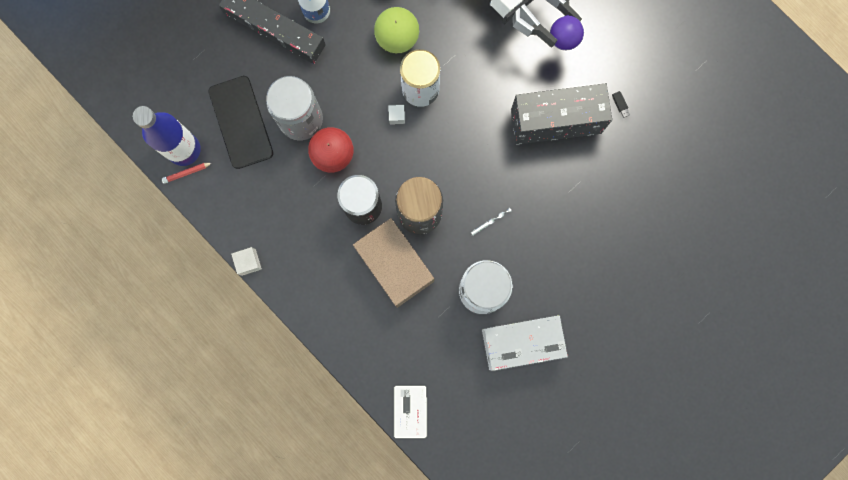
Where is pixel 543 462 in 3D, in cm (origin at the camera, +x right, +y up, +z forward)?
(20.1, -37.3, 154.3)

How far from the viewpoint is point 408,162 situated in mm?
1606

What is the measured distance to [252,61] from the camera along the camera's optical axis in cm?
162.9

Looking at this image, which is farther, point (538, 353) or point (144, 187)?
point (144, 187)

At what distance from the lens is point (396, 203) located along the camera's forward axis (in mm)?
1466

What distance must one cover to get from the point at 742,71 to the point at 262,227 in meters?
0.89

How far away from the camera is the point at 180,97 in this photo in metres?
1.62

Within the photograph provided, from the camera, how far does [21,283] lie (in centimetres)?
223.2

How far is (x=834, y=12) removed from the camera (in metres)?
2.30

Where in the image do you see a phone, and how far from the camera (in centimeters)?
(240, 122), 160.7 centimeters

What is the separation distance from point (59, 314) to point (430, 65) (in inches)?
48.75

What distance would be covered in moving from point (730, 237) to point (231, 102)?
2.948 ft

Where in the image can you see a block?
(396, 114)

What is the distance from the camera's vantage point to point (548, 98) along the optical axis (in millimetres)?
1518

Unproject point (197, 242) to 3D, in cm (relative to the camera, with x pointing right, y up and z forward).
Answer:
(-55.2, -0.6, 224.2)

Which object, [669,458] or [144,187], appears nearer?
[669,458]

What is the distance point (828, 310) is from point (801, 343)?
7.4 centimetres

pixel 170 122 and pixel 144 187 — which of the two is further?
pixel 144 187

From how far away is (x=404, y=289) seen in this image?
1.51m
